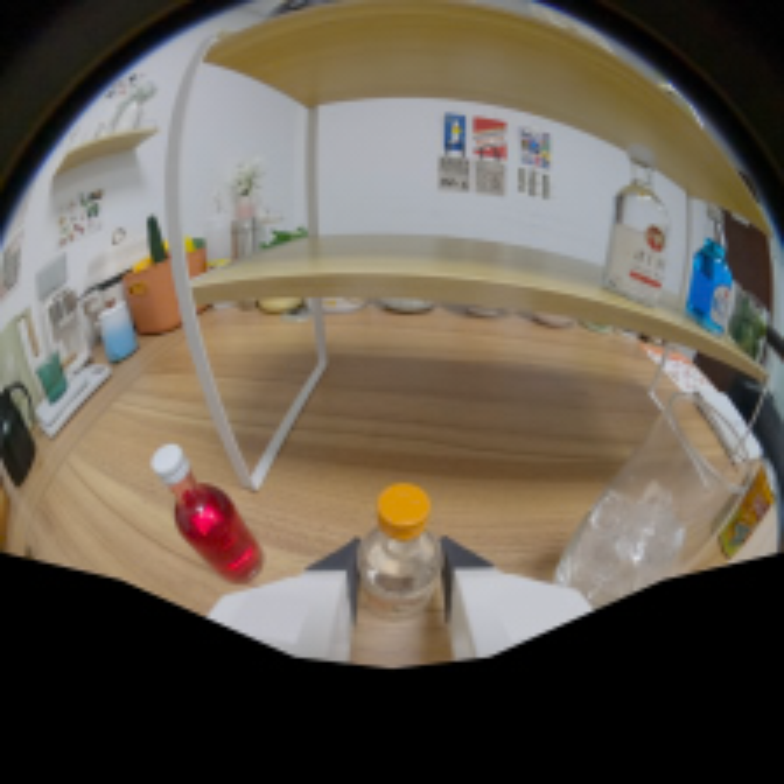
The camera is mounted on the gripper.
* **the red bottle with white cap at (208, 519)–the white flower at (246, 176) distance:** 141.3 cm
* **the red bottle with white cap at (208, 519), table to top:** 9.8 cm
